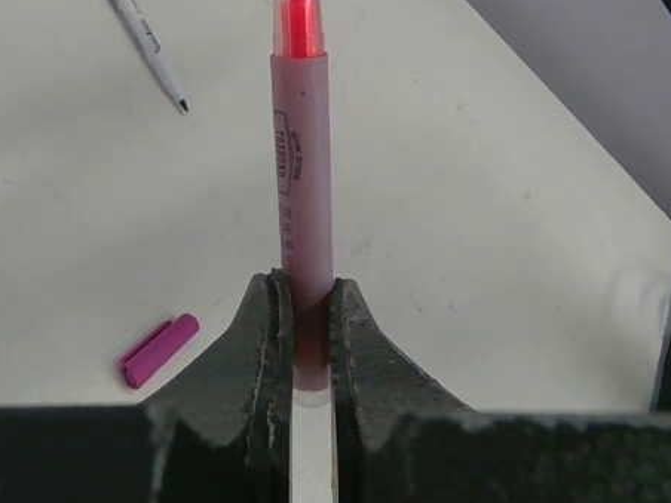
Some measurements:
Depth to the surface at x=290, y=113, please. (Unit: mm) 111 millimeters.
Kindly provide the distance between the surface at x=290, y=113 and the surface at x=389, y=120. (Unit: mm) 380 millimeters.
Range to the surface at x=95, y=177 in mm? 310 millimeters.
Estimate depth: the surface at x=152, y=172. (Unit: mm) 330 millimeters.
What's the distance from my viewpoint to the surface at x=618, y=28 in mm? 654 millimeters.
